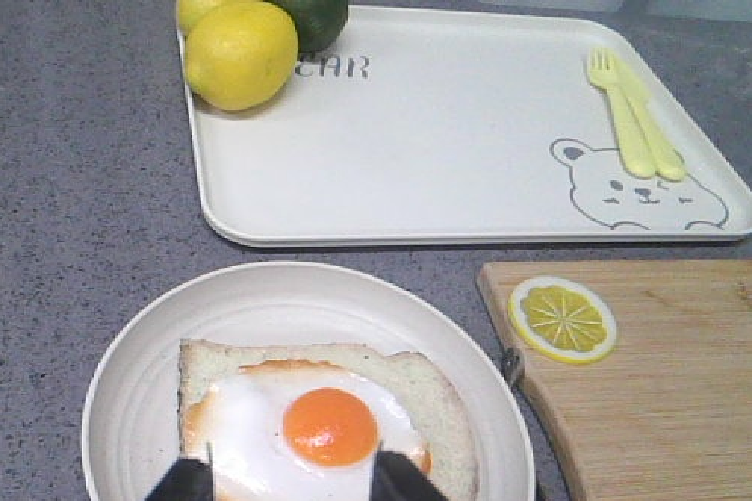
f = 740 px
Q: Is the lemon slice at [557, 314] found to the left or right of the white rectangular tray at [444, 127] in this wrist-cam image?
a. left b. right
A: b
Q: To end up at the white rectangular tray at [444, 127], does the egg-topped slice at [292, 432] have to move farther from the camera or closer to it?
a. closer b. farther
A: b
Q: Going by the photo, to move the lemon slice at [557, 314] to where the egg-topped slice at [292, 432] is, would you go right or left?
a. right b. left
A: b
